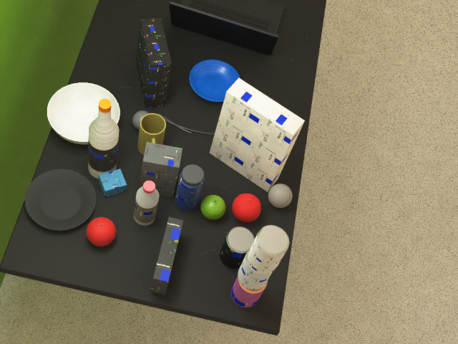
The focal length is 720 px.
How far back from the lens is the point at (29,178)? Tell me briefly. Close to 2.62 m.
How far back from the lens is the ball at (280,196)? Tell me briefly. Close to 1.97 m.
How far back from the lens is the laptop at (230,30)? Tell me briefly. Close to 2.15 m.
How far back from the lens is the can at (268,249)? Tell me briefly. Close to 1.58 m.
